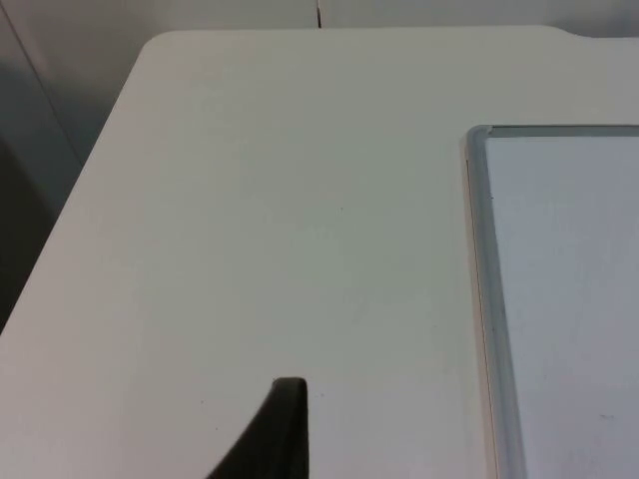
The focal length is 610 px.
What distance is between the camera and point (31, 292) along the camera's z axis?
48.9 cm

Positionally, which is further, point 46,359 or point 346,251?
point 346,251

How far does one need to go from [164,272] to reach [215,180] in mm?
114

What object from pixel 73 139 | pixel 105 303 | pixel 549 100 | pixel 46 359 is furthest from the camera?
pixel 73 139

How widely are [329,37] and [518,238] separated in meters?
0.363

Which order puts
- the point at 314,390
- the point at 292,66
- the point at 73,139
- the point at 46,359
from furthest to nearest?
the point at 73,139
the point at 292,66
the point at 46,359
the point at 314,390

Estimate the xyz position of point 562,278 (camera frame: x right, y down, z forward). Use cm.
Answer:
(18.2, 2.2, 46.9)

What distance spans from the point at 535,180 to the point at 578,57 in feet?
0.689

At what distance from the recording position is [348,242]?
0.508 m

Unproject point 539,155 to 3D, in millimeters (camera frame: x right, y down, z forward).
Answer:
(197, -87, 563)

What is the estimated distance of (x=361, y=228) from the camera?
0.518 m

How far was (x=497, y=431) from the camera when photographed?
392 mm

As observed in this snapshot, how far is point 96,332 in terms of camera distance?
45.9 cm

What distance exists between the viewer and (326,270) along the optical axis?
0.489 m

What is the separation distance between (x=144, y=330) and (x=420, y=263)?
8.62 inches

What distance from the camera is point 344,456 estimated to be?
38.7 cm

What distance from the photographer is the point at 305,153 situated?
1.930 ft

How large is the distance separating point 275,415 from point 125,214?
479 mm

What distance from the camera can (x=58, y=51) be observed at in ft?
2.595

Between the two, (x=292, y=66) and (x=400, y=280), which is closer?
(x=400, y=280)

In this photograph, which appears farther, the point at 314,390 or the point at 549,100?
the point at 549,100

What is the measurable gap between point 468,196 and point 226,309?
23.2 cm

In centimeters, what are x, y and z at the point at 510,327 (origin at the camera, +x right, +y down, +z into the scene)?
(13.4, 5.6, 44.3)
